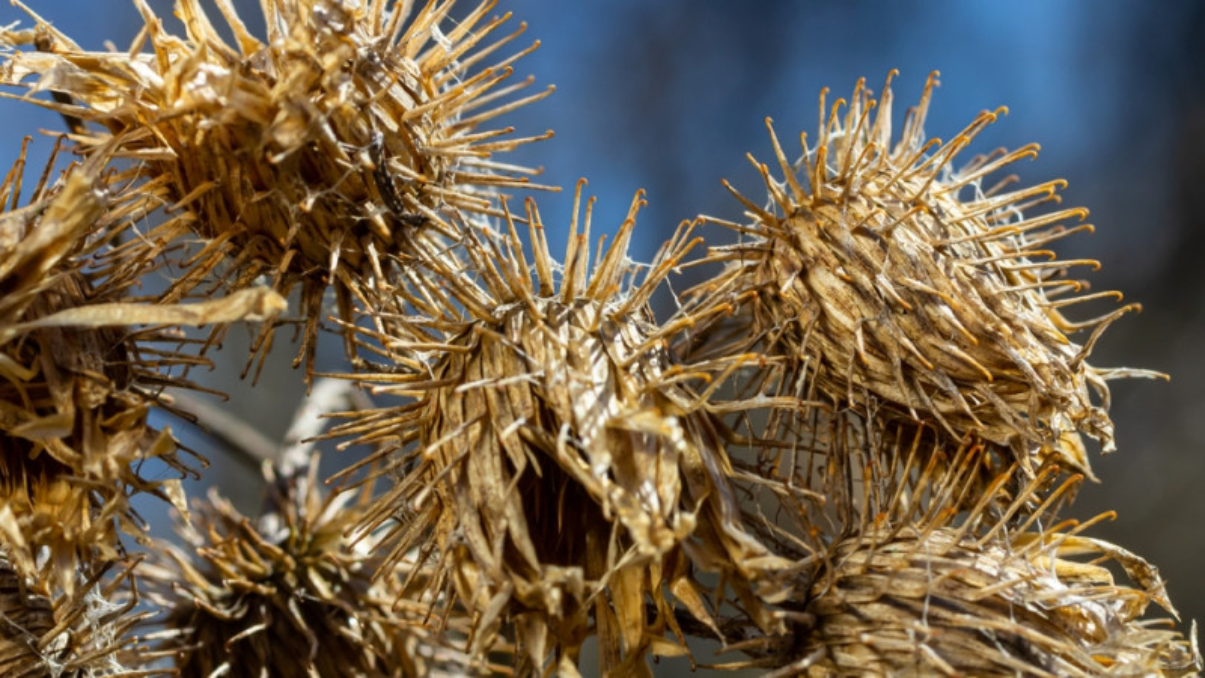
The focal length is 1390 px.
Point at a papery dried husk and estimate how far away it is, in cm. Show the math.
Location: (919, 282)
Opposite edges: (734, 192), (1104, 400)
Span in the image = √((1104 − 734)² + (400 − 192)²) = 424 px
Real span ≈ 2.5 cm
Distance = focal length × real span ÷ span in the image = 1390 × 2.5 ÷ 424 = 8.2 cm
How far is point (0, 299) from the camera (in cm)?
7.2
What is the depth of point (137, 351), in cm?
8.1
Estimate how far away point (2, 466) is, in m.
0.077
